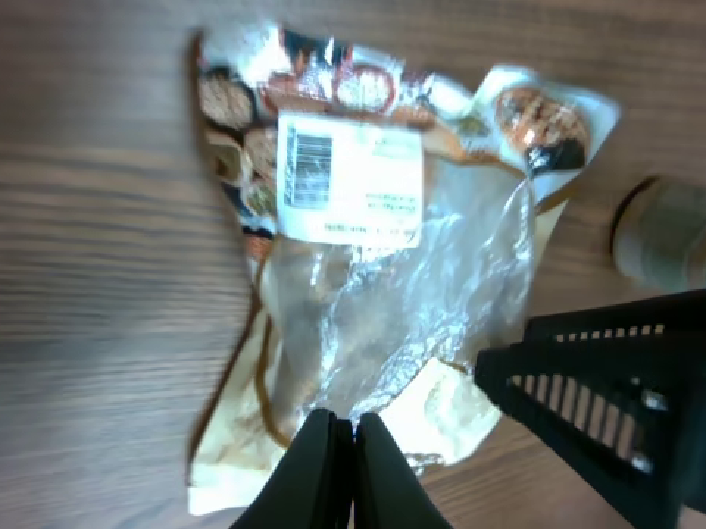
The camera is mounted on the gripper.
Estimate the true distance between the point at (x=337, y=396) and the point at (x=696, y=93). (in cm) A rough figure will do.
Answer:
28 cm
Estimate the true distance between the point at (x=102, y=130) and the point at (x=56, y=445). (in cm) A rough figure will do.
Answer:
13 cm
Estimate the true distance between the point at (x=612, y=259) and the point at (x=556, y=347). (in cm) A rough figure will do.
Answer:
17 cm
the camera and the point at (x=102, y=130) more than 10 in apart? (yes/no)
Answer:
no
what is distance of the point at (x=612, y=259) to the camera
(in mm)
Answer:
308 mm
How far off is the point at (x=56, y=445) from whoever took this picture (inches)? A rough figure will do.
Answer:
8 in
